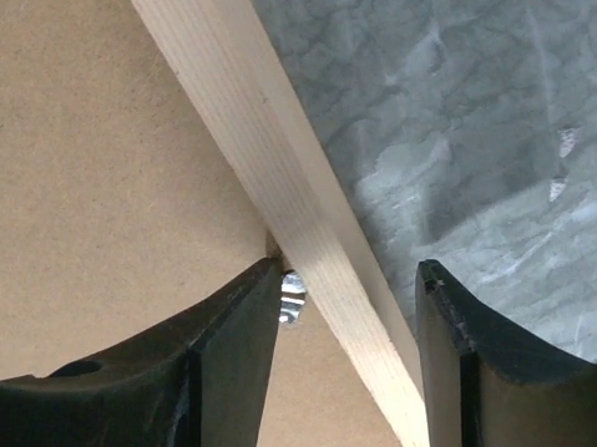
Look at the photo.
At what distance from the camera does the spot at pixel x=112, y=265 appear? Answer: About 6.5 in from the camera.
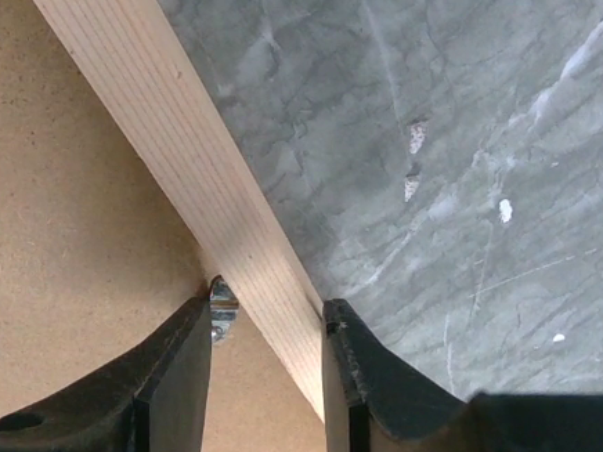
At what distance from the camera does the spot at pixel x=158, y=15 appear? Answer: About 4.4 in from the camera.
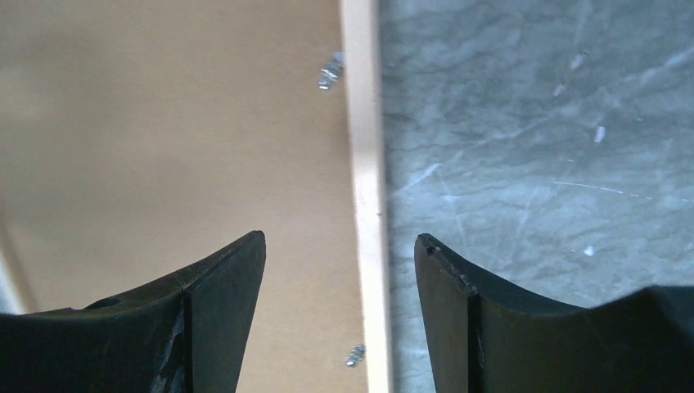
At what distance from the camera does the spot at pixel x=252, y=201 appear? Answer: About 9.2 in from the camera.
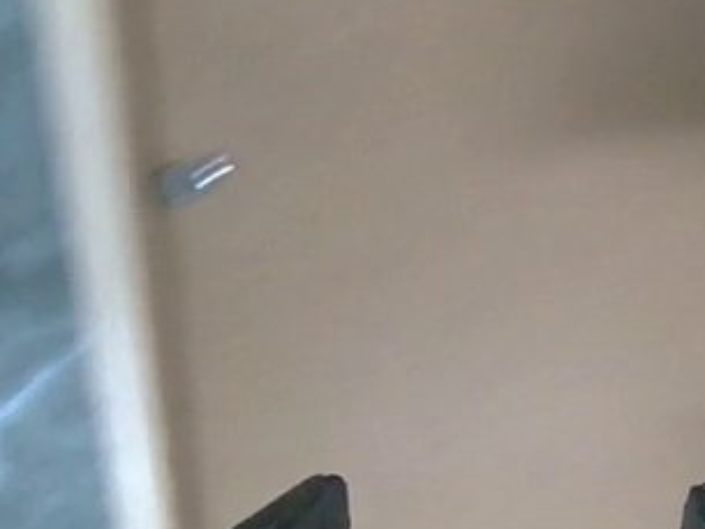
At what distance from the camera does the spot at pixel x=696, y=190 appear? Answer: About 8.2 in from the camera.
